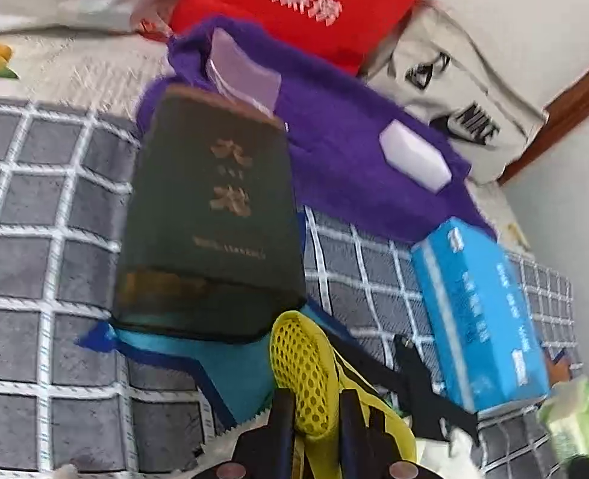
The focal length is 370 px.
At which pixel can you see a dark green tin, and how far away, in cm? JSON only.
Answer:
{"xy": [212, 225], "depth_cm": 14.6}

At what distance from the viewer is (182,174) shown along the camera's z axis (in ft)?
0.502

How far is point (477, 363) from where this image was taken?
0.751ft

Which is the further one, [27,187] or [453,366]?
[453,366]

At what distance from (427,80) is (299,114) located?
0.194 metres

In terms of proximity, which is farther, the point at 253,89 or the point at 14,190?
the point at 253,89

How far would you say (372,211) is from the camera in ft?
0.939

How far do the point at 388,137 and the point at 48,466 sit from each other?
41.1cm

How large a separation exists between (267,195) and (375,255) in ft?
0.483

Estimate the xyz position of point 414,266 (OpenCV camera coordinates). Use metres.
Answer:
(0.106, 0.022, 0.316)

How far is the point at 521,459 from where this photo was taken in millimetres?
246

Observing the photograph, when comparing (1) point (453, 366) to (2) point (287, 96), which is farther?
(2) point (287, 96)

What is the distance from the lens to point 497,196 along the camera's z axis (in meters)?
0.609

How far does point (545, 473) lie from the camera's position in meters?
0.237

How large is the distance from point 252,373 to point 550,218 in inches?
30.05

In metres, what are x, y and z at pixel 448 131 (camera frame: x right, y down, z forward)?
(0.207, -0.156, 0.467)

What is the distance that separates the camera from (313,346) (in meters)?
0.124

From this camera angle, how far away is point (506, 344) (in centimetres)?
22.8
